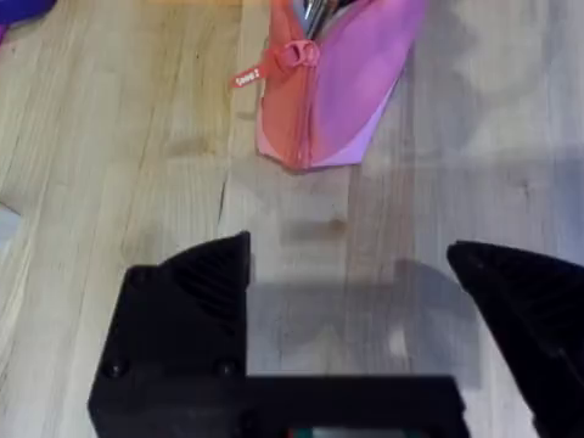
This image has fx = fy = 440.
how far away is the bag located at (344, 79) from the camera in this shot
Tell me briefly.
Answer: Roughly 0.271 metres.
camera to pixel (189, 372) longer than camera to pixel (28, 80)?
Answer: No.
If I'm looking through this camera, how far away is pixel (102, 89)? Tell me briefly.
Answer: 0.350 metres.
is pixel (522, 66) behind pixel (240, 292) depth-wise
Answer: Yes.
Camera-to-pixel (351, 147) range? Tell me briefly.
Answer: Roughly 0.308 metres from the viewpoint.
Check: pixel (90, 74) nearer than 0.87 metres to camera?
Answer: Yes.
